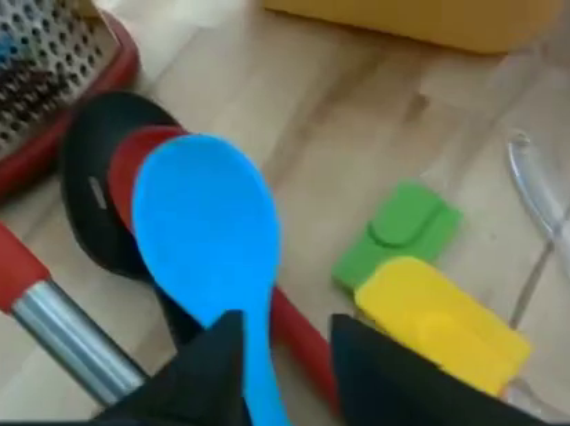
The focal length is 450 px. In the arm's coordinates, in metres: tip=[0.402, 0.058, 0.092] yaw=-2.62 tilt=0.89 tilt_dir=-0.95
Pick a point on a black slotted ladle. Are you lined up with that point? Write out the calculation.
Black slotted ladle: pixel (115, 112)
Where the gripper would land if it went straight down: (296, 402)
Offset right in the picture: about -0.079 m
Offset up in the picture: about 0.129 m
Picture right, in the arm's axes = (cos(yaw), sin(yaw)) = (cos(-2.62), sin(-2.62)) = (-0.867, -0.498)
Picture up, in the arm's axes = (-sin(yaw), cos(yaw)) = (0.498, -0.867)
Move = offset right * picture right + offset up * picture up = -0.079 * (-0.867, -0.498) + 0.129 * (0.498, -0.867) = (0.133, -0.073) m
Target = tip + move = (0.402, 0.058) + (0.133, -0.073) = (0.535, -0.015) m
Length of the move = sqrt(0.133^2 + (-0.073)^2) = 0.152 m
Lined up (within 0.02 m)? 0.152 >= 0.02, so no
